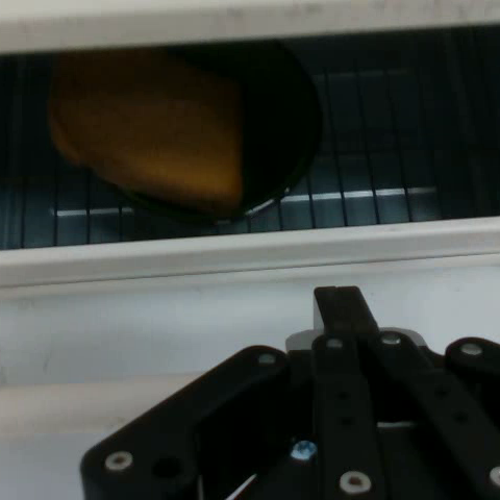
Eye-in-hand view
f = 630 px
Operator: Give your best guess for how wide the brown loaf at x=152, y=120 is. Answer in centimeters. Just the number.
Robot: 13.3
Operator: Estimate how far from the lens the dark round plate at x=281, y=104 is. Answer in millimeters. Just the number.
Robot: 449
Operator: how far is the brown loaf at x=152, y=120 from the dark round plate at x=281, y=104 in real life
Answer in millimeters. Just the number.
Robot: 95
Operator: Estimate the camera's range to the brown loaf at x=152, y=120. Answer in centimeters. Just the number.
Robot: 41.7
